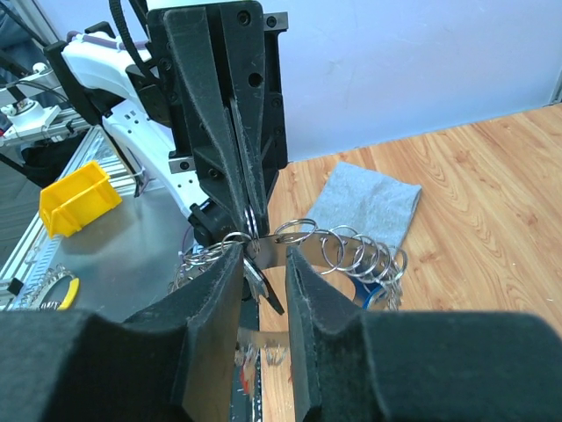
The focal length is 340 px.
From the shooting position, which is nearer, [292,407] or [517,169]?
[292,407]

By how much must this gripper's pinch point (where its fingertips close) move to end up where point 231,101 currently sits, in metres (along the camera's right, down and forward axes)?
(-0.018, -0.075, 0.029)

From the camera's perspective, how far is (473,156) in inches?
27.02

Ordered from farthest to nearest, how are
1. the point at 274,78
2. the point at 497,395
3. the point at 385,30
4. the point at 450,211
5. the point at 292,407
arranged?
1. the point at 385,30
2. the point at 450,211
3. the point at 292,407
4. the point at 274,78
5. the point at 497,395

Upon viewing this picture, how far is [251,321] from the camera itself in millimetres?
540

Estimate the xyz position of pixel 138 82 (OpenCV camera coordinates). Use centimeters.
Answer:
(-13.8, -12.5, 33.4)

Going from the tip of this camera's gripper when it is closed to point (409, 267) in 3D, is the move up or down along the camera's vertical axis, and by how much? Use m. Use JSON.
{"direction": "down", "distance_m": 0.075}

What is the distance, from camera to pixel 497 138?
2.322ft

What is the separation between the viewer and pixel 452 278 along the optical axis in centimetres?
51.6

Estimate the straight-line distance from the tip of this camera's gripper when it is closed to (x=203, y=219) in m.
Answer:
0.382

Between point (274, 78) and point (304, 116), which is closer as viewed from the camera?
point (274, 78)

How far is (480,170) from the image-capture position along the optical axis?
0.656m

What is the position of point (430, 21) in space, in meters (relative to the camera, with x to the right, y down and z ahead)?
(0.299, -0.368, 0.664)

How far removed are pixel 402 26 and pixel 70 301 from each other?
835mm

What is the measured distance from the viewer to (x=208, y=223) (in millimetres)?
517

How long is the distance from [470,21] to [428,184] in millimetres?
333

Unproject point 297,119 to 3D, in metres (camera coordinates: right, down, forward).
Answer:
(0.044, -0.210, 0.801)

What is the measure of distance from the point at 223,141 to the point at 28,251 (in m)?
0.836

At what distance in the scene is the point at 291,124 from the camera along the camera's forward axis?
811 mm

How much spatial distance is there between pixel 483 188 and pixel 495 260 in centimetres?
16.1

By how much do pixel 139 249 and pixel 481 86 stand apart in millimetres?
834

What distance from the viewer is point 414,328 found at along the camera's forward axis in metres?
0.032

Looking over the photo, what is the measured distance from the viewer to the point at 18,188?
260.0 cm

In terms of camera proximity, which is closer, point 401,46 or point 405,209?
point 405,209

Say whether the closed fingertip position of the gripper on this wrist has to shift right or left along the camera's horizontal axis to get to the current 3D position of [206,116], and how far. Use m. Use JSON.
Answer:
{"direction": "left", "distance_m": 0.029}

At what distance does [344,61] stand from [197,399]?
0.746 meters

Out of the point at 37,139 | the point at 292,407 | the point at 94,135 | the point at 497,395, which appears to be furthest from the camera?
the point at 37,139
